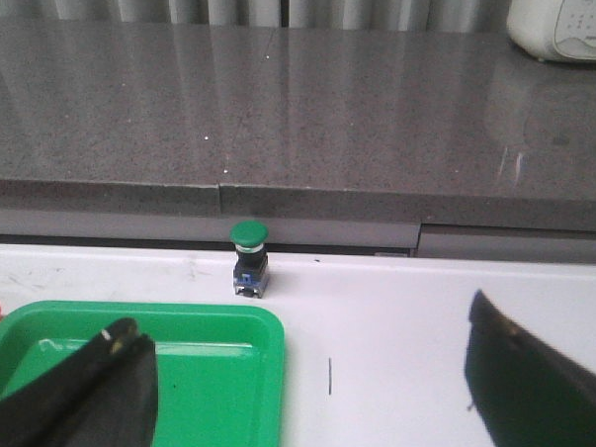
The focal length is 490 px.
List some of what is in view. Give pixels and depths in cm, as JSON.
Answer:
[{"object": "white table", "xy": [398, 316], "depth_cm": 50.0}, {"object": "white appliance", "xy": [562, 25], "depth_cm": 79.1}]

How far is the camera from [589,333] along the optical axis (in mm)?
485

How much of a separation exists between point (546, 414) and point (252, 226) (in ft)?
1.403

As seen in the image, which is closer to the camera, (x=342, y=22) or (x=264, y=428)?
(x=264, y=428)

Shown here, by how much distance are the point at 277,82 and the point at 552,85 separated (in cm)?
43.7

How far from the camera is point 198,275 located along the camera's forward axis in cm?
54.9

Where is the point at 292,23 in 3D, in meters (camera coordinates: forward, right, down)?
(1.050, -0.013, -0.433)

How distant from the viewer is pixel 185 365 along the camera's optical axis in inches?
17.57

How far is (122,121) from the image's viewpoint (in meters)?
0.650

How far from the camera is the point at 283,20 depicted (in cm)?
105.9

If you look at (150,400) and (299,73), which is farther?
(299,73)

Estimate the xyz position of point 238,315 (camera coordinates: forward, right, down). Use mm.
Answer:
(457, -56, 86)

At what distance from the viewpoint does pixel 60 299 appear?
515mm

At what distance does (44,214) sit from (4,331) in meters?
0.173

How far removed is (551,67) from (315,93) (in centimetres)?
43.2

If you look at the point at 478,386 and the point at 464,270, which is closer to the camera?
the point at 478,386

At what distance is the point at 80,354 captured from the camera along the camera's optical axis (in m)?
0.094

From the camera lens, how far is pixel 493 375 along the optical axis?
102mm
